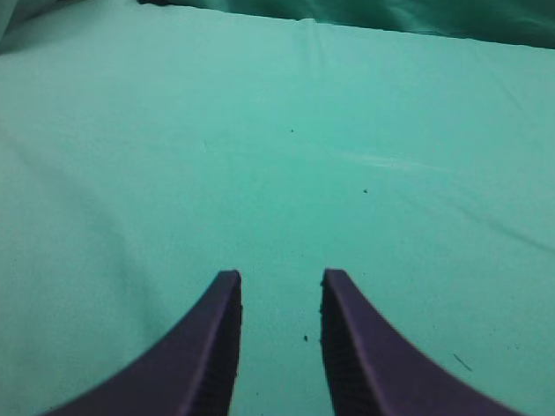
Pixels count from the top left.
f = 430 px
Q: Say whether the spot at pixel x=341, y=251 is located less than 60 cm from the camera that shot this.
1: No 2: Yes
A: 2: Yes
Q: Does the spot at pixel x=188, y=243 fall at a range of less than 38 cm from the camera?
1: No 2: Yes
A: 2: Yes
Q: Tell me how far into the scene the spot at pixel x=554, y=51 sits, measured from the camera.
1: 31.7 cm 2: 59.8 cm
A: 2: 59.8 cm
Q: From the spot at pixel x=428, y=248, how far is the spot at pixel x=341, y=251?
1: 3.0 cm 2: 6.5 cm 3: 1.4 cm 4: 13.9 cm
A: 2: 6.5 cm
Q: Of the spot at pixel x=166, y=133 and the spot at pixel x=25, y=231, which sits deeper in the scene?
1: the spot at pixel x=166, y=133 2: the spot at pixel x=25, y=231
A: 1: the spot at pixel x=166, y=133
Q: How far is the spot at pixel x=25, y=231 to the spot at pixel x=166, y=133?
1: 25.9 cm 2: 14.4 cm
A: 2: 14.4 cm
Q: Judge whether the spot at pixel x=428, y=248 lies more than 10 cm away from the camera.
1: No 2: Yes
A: 2: Yes
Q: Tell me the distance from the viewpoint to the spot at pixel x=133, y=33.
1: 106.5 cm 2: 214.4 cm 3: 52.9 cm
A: 3: 52.9 cm
